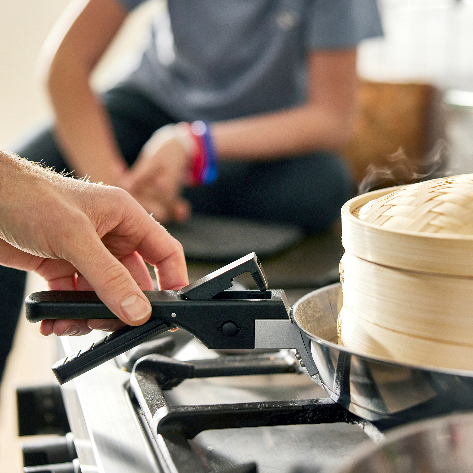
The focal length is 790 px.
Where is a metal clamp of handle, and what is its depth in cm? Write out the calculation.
Location: (225, 278)
Opposite edges: (178, 294), (260, 266)
Span in pixels = sqrt((260 - 178)**2 + (294 - 266)**2) = 87 px
Actual span ~ 5.1 cm
Distance = focal length * actual span / span in pixels = 790 * 5.1 / 87 = 46.3 cm
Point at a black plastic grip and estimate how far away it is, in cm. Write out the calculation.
Location: (106, 349)
Opposite edges: (54, 374), (163, 322)
Span in pixels = sqrt((163 - 54)**2 + (374 - 322)**2) = 121 px
Actual span ~ 7.0 cm
Distance = focal length * actual span / span in pixels = 790 * 7.0 / 121 = 45.7 cm
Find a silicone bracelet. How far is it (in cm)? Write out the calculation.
Location: (203, 154)
Opposite edges: (200, 120), (205, 183)
Span in pixels = sqrt((205 - 200)**2 + (183 - 120)**2) = 63 px
Actual span ~ 6.9 cm
Distance = focal length * actual span / span in pixels = 790 * 6.9 / 63 = 86.5 cm
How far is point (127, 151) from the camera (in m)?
0.955
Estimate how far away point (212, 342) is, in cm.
46.6
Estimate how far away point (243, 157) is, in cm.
86.5
